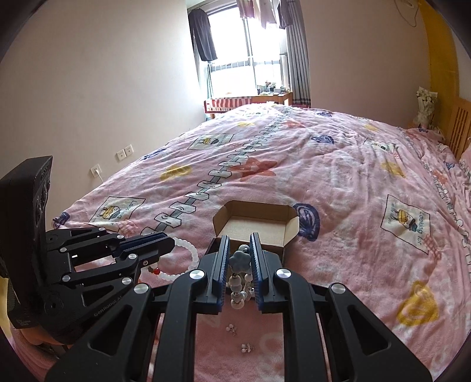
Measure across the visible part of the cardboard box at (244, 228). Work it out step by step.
Physical size ~ 17.2 cm
Opposite edges: (213, 225), (295, 235)
Size in the image = sqrt((295 - 213)**2 + (235 - 225)**2) = 83 px
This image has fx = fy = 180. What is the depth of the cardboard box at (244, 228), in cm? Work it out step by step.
Depth = focal length * physical size / size in the image = 180 * 17.2 / 83 = 37.3 cm
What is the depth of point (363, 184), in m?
0.479
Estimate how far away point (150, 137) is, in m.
1.677
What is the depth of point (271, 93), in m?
2.064
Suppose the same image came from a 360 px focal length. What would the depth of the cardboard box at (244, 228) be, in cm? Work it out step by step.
Depth = focal length * physical size / size in the image = 360 * 17.2 / 83 = 74.6 cm
